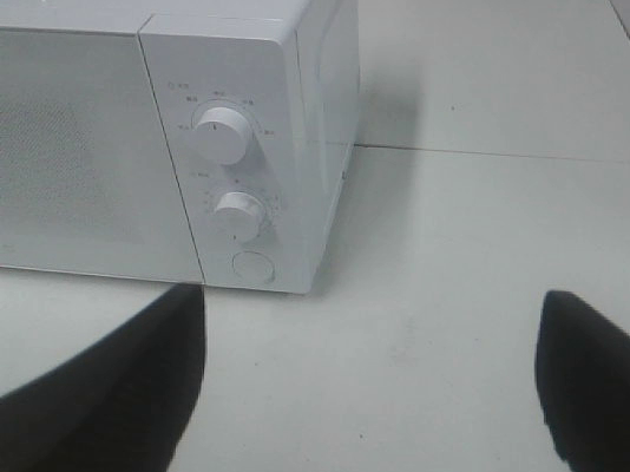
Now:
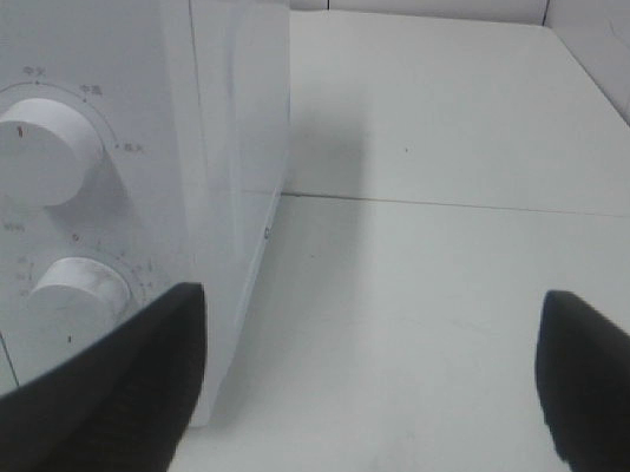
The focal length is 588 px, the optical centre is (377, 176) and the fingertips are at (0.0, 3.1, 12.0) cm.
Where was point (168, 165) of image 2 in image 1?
[287, 141]
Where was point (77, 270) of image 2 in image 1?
[237, 199]
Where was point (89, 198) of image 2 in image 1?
[244, 160]
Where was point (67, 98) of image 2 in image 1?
[235, 107]
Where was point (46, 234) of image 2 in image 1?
[220, 179]
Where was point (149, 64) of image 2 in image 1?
[278, 88]
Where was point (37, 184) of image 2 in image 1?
[221, 153]
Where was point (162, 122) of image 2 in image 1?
[284, 117]
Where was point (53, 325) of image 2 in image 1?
[225, 229]
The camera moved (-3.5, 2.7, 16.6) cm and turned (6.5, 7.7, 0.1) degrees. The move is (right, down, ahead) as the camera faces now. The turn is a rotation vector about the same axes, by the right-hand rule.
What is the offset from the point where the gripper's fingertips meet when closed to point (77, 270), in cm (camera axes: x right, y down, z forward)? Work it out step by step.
Match in image 1: (237, 199)
Lens distortion: small
Corrected for the turn = (237, 199) rotated by (-6.5, -7.7, -0.1) degrees = (148, 269)
Parallax in x = 148 - 77 = 71 px
Pixels from centre = 148 - 377 = -229 px
Depth = (focal length * move right - pixels from centre * move ahead) / parallax = (588 * (-3.5) - (-229) * 16.6) / 71 = (-2058 - (-3801.4)) / 71 = 1743.4 / 71 = 24.6 cm
Right of the camera = (x - centre x) * depth / focal length = (77 - 377) * 24.6 / 588 = -12.6 cm
Down from the camera = (y - centre y) * depth / focal length = (270 - 176) * 24.6 / 588 = 3.9 cm
Offset = (right, down, depth) - fingertips = (-12.6, 3.9, 24.6) - (0.0, 3.1, 12.0) = (-12.6, 0.8, 12.6) cm
Would closing now pinch that exact spot? no
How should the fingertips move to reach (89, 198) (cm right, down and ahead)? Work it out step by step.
Match in image 1: (244, 160)
Lens distortion: small
Corrected for the turn = (244, 160) rotated by (-6.5, -7.7, -0.1) degrees = (157, 228)
Parallax in x = 157 - 89 = 68 px
Pixels from centre = 157 - 377 = -220 px
Depth = (focal length * move right - pixels from centre * move ahead) / parallax = (588 * (-3.5) - (-220) * 16.6) / 68 = (-2058 - (-3652)) / 68 = 1594 / 68 = 23.4 cm
Right of the camera = (x - centre x) * depth / focal length = (89 - 377) * 23.4 / 588 = -11.5 cm
Down from the camera = (y - centre y) * depth / focal length = (198 - 176) * 23.4 / 588 = 0.9 cm
Offset = (right, down, depth) - fingertips = (-11.5, 0.9, 23.4) - (0.0, 3.1, 12.0) = (-11.5, -2.2, 11.4) cm
Would closing now pinch that exact spot? no
